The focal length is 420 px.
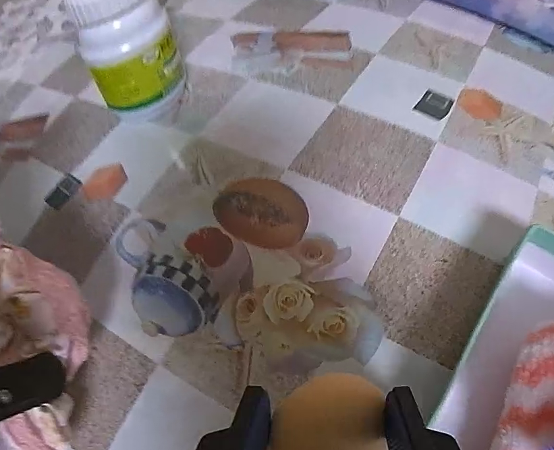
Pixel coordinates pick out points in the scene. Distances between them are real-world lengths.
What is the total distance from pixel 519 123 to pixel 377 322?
0.168 meters

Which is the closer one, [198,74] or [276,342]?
[276,342]

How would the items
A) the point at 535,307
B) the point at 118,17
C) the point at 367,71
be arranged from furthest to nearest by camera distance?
1. the point at 367,71
2. the point at 118,17
3. the point at 535,307

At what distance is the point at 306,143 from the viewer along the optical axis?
0.777 feet

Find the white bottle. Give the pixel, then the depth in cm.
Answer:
[127,43], 20.7 cm

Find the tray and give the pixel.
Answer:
[497,302]

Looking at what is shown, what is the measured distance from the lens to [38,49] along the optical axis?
367mm

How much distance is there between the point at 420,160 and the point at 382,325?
10.0 cm

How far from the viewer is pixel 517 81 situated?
253mm

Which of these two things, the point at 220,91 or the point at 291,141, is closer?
the point at 291,141

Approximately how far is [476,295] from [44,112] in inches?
13.27

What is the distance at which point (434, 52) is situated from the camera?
0.899 ft

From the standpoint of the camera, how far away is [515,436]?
0.113 m

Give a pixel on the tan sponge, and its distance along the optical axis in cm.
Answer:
(333, 444), 10.8 cm

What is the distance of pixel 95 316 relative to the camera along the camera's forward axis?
0.645 ft

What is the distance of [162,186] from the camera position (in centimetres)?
23.4

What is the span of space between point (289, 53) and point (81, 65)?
189 mm

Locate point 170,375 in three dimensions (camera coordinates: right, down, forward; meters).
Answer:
(-0.050, 0.067, 0.177)

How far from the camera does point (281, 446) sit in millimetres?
109

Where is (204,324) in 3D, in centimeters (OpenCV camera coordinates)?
(-3.4, 4.6, 18.7)
